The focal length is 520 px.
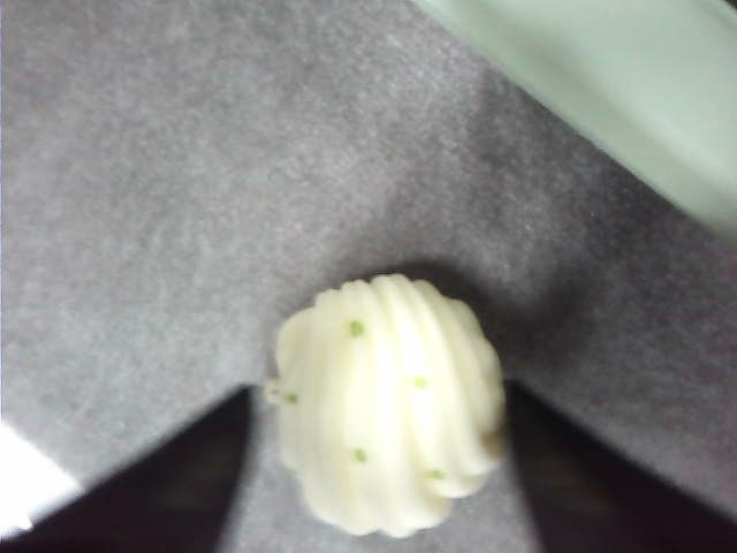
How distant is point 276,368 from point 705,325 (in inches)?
4.12

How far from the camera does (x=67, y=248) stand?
0.135 m

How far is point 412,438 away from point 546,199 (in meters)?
0.063

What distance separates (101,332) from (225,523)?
0.065m

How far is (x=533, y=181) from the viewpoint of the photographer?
0.123 m

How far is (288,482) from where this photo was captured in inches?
5.43

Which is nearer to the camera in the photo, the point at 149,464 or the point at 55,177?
the point at 149,464

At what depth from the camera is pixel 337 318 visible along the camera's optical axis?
0.355 feet

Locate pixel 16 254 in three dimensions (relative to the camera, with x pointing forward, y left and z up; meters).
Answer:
(0.137, 0.095, 0.006)

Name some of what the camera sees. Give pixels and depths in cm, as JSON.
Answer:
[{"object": "ridged white bun", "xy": [385, 403], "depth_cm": 10.1}]

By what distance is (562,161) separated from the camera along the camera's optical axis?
12.2 cm

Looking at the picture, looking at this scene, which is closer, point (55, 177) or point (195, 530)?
point (195, 530)

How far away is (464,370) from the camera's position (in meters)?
0.106

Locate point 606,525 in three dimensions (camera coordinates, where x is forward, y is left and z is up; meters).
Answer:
(0.074, -0.032, -0.036)

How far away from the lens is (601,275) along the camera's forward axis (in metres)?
0.124

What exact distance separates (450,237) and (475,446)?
49mm

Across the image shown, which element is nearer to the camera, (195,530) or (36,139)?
(195,530)

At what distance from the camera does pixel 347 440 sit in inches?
3.99
